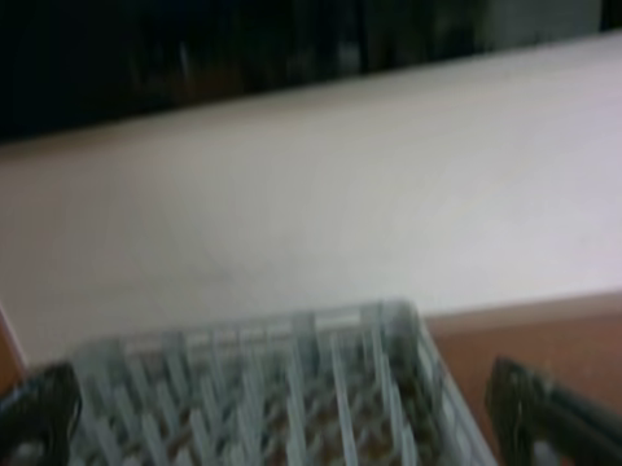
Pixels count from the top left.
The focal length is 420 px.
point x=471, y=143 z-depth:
61.9cm
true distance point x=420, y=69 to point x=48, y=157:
55.9cm
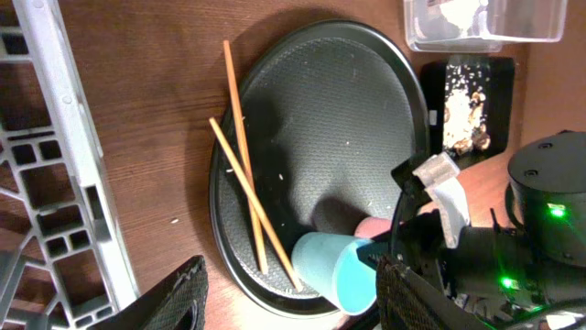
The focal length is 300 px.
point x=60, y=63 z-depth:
13.1cm
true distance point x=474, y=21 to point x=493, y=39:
4.6cm
